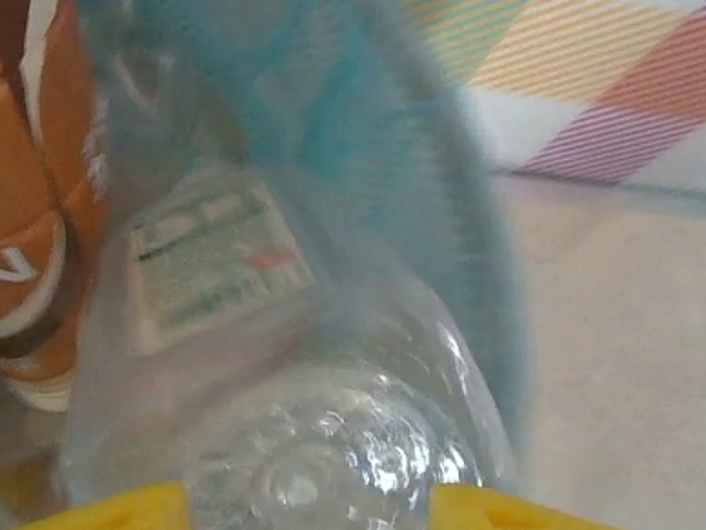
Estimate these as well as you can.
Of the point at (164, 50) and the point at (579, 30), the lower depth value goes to the point at (164, 50).
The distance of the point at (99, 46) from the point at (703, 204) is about 52.1 cm.
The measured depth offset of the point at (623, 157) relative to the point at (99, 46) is 34.3 cm.
